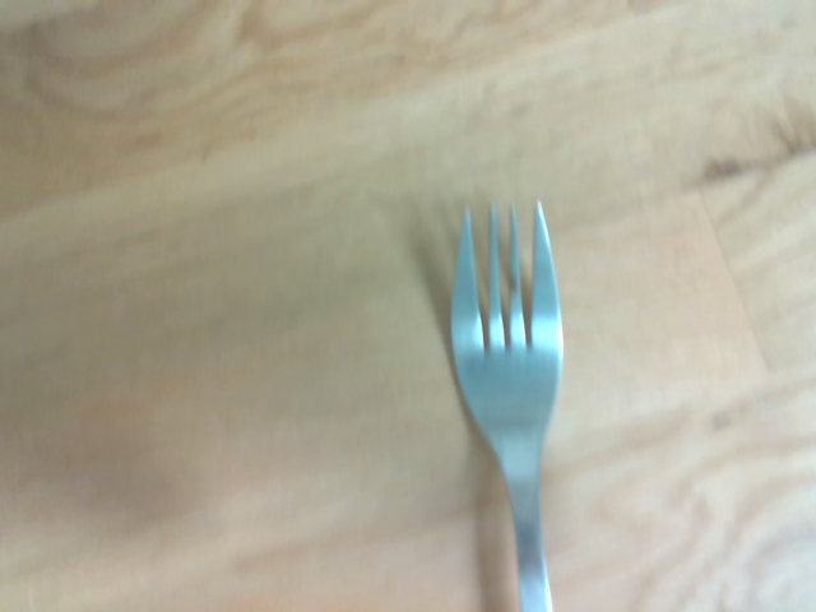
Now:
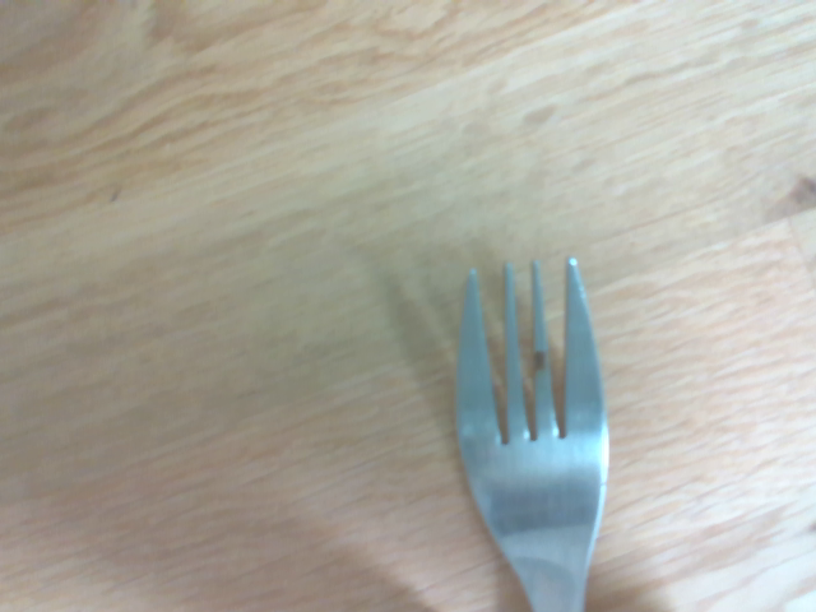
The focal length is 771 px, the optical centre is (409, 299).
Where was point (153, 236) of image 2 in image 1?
[232, 187]
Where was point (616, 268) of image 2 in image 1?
[574, 224]
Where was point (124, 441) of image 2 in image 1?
[204, 336]
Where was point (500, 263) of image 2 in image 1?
[488, 217]
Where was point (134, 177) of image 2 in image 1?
[220, 143]
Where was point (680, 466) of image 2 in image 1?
[615, 370]
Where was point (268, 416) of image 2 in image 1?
[311, 322]
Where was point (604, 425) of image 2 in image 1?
[560, 337]
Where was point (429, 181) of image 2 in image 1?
[437, 155]
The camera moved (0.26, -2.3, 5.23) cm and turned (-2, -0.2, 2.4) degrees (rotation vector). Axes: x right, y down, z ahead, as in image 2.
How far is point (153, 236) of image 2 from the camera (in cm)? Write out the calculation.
Same point in image 1: (232, 187)
Lens distortion: small
With the camera's turn undone = (232, 187) rotated by (2, 0.2, -2.4) degrees = (229, 167)
Parallax in x = 229 - 153 = 76 px
Pixels from centre = 229 - 409 = -180 px
Depth = (focal length * move right - pixels from centre * move ahead) / parallax = (771 * 0.26 - (-180) * 5.23) / 76 = (200.46 - (-941.4)) / 76 = 1141.86 / 76 = 15.0 cm
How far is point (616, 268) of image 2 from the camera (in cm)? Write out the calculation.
Same point in image 1: (574, 224)
Lens distortion: small
With the camera's turn undone = (574, 224) rotated by (2, 0.2, -2.4) degrees = (574, 190)
Parallax in y = 190 - 268 = -78 px
Pixels from centre = 190 - 299 = -109 px
Depth = (focal length * move down - pixels from centre * move ahead) / parallax = (771 * (-2.3) - (-109) * 5.23) / (-78) = (-1773.3 - (-570.07)) / (-78) = -1203.23 / (-78) = 15.4 cm
